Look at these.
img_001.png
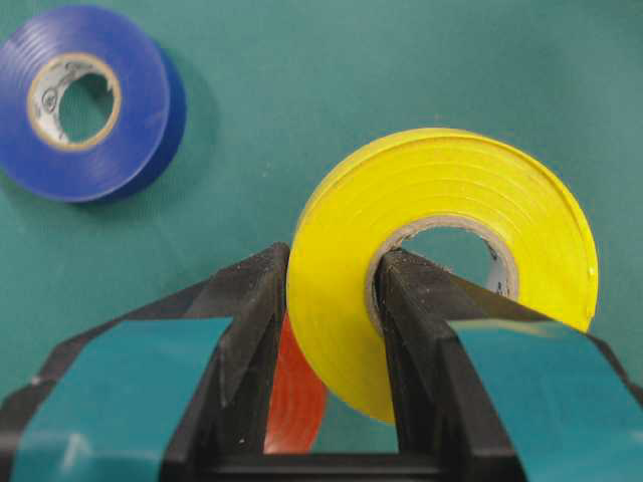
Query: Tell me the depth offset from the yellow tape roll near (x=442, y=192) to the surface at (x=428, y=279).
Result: -2.7 centimetres
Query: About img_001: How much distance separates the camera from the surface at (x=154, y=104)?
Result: 23.5 centimetres
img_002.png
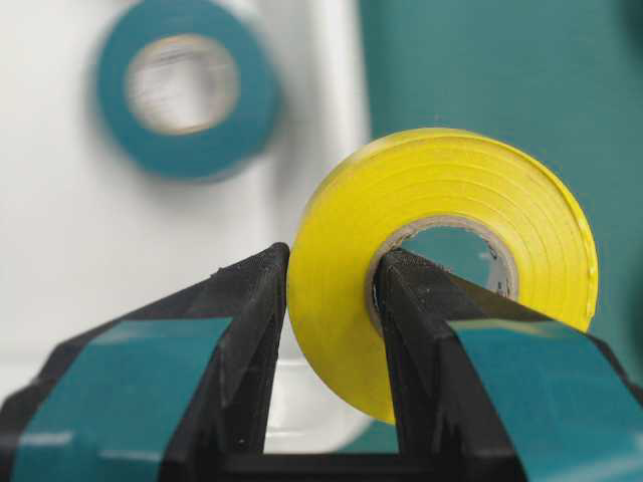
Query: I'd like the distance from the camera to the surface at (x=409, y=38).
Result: 24.9 centimetres
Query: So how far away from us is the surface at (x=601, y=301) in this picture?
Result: 23.7 centimetres
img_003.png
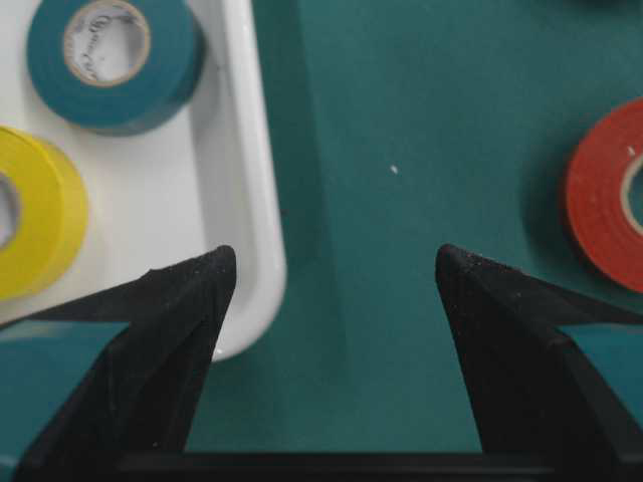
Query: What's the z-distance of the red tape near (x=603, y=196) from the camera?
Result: 23.0 centimetres
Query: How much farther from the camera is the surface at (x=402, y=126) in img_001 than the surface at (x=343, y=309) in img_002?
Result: 9.1 centimetres
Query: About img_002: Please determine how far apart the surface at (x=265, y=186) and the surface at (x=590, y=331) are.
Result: 13.4 centimetres
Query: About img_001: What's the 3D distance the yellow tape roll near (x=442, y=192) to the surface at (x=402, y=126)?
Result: 10.2 centimetres
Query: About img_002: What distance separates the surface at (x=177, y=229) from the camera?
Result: 25.6 centimetres
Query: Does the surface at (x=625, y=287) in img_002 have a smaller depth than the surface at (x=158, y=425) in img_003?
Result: no
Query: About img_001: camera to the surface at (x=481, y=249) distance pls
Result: 23.7 centimetres
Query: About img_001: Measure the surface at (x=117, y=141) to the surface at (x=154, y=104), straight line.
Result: 2.0 centimetres
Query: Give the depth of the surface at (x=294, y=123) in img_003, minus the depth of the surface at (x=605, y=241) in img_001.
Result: 3.6 centimetres
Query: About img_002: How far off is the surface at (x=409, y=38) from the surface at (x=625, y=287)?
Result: 12.4 centimetres
